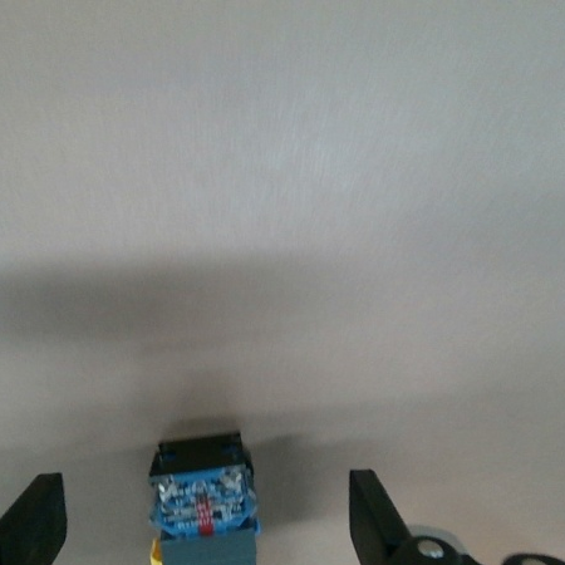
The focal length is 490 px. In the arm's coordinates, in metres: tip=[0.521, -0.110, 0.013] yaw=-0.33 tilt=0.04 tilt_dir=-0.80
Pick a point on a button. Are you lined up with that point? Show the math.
Button: pixel (204, 522)
Where the gripper would land: (207, 480)
Gap right in the image ≈ -0.001 m
Gap up in the image ≈ -0.009 m
Image right, in the arm's axes = (cos(yaw), sin(yaw)) = (cos(-0.33), sin(-0.33)) = (0.946, -0.324)
Image up, in the arm's axes = (-sin(yaw), cos(yaw)) = (0.324, 0.946)
Move = gap right × image right + gap up × image up = -0.001 × (0.946, -0.324) + (-0.009) × (0.324, 0.946) = (-0.004, -0.008) m
New position = tip + move = (0.521, -0.110) + (-0.004, -0.008) = (0.517, -0.118) m
Length of the move = √((-0.004)² + (-0.008)²) = 0.009 m
Lined up (within 0.02 m)? 0.009 < 0.02, so yes
